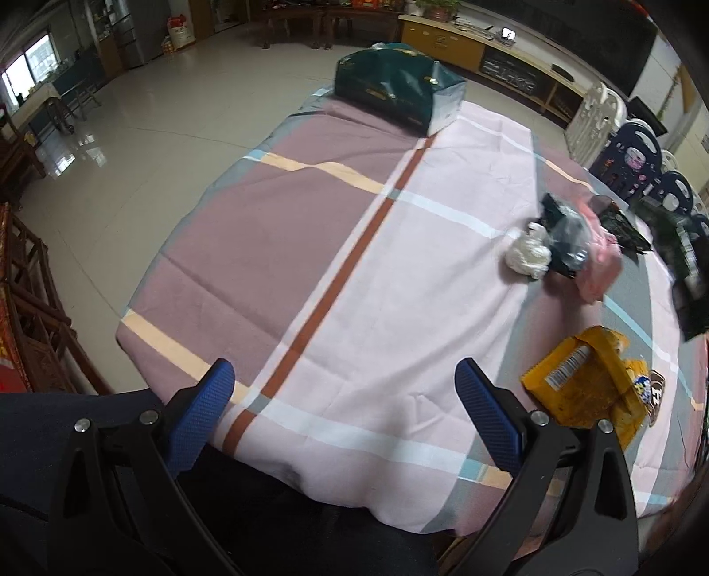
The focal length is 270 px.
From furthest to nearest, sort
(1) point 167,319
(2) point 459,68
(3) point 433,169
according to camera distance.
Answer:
(2) point 459,68 > (3) point 433,169 > (1) point 167,319

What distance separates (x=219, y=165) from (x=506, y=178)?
1082mm

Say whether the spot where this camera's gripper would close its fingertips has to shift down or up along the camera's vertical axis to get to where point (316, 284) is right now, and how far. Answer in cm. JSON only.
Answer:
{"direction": "up", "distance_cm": 3.6}

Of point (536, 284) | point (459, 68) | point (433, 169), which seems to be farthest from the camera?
point (459, 68)

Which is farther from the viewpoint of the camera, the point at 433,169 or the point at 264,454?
the point at 433,169

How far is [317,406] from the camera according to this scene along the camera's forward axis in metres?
0.162

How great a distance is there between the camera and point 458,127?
0.994 feet

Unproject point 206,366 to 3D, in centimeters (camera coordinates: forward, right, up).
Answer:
(17.1, -9.7, -5.8)

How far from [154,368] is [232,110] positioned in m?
1.519

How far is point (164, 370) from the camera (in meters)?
0.166

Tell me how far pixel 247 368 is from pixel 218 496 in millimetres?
102

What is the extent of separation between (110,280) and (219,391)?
3.397ft

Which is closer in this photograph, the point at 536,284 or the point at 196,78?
the point at 536,284

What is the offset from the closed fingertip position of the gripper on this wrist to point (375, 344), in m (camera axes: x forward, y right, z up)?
(0.053, 0.023, -0.006)

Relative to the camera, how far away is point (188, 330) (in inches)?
7.14

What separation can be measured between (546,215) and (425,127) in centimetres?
17.5

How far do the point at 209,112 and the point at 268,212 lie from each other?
1518 millimetres

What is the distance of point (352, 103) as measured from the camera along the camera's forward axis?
313 millimetres

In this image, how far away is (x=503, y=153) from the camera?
287 mm

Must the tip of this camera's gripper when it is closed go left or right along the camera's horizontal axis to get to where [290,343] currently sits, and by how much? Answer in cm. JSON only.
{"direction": "left", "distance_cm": 3.6}

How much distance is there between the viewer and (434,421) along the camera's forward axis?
0.156 meters

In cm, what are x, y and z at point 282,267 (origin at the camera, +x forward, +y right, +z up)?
(20.6, -4.7, 1.3)

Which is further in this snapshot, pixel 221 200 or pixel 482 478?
pixel 221 200

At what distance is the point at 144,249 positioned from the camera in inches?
31.34

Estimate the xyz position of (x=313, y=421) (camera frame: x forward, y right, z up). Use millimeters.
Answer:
(150, -18, -82)

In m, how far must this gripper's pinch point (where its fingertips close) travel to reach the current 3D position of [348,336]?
0.055

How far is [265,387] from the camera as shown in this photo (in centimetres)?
16.8
